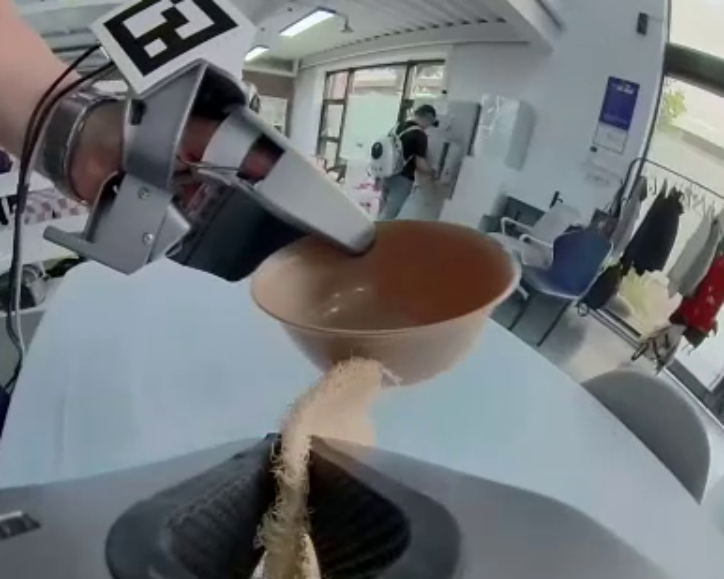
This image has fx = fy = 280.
farther item, the spot at pixel (447, 141) vs the spot at pixel (83, 313): spot at pixel (447, 141)
the spot at pixel (394, 85) distance to camera (cm): 392.4
depth to the spot at pixel (451, 203) (cm): 322.2
the spot at pixel (447, 141) distance from the spot at pixel (47, 373) (cm): 365.7
depth at the spot at pixel (57, 420) (cm): 15.6
the spot at pixel (47, 373) camera range (cm): 18.6
camera-to-spot at pixel (454, 371) distance (cm): 36.3
